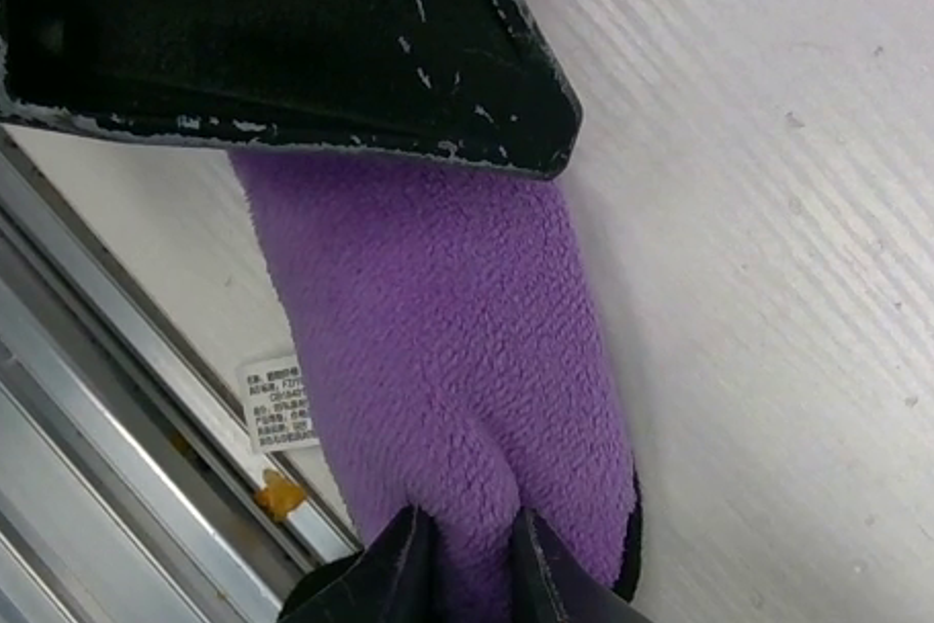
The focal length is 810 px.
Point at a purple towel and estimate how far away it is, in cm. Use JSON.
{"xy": [429, 283], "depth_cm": 13.6}
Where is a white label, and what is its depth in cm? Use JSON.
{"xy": [273, 396], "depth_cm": 18.3}
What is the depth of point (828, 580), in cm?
15.9
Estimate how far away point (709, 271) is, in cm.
15.7
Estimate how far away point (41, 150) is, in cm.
19.0
